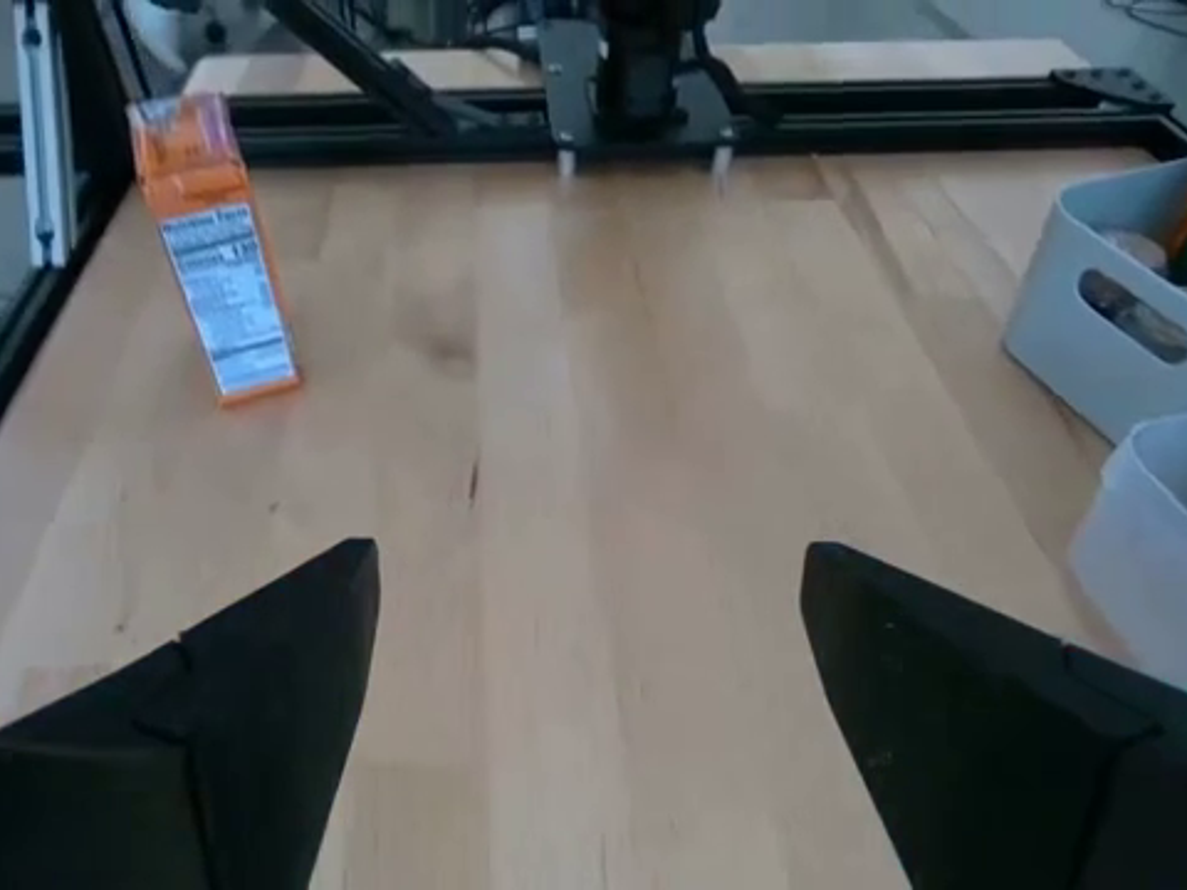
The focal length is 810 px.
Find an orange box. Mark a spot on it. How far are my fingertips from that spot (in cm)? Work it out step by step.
Where the fingertips would meet: pixel (600, 576), depth ≈ 10.9 cm
Orange box: pixel (184, 137), depth ≈ 32.3 cm
Forward = object depth − fingertip depth = 32.3 − 10.9 = 21.4 cm
Right of the fingertips ≈ -14.7 cm
Down from the fingertips ≈ -14.1 cm
Straight-line distance = √(forward² + right² + down²) = √(21.4² + (-14.7)² + (-14.1)²) = 29.5 cm
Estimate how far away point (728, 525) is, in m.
0.347
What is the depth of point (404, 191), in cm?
53.2
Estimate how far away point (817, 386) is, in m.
0.405
